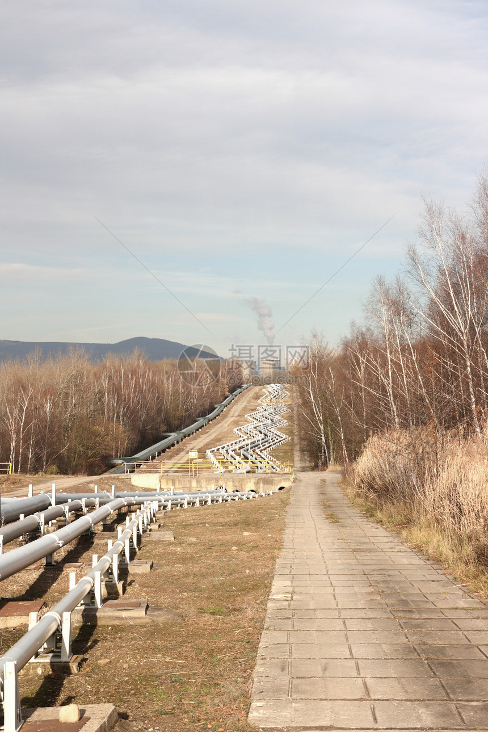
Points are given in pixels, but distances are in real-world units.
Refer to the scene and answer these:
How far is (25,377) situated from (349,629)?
186ft

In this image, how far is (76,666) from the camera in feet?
16.6

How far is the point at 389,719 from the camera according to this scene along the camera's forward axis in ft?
13.1

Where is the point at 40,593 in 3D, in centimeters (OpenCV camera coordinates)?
(-283, 316, 817)

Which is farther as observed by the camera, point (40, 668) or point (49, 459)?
point (49, 459)

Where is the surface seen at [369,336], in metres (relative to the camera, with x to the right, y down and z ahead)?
(8.96, -2.12, 42.00)

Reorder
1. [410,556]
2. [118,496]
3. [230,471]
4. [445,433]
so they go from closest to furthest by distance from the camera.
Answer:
1. [410,556]
2. [445,433]
3. [118,496]
4. [230,471]

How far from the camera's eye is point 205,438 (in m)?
65.5

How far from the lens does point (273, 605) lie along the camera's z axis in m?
7.06

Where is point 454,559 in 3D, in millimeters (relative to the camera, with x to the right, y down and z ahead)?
(3165, 2910, 8844)

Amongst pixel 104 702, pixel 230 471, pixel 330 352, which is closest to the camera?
pixel 104 702

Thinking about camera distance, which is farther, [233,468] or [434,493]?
[233,468]

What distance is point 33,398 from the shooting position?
169 feet

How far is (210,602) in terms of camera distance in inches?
302

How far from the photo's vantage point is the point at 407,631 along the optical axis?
19.4 feet

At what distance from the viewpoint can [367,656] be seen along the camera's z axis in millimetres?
5195

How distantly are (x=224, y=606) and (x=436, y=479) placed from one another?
582cm

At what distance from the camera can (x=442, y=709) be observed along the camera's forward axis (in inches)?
162

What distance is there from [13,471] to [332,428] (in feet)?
79.0

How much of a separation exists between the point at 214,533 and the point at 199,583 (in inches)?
198

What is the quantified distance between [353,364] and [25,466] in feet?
89.4

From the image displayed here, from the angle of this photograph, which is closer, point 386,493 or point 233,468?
point 386,493

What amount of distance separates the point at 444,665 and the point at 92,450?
4674 cm
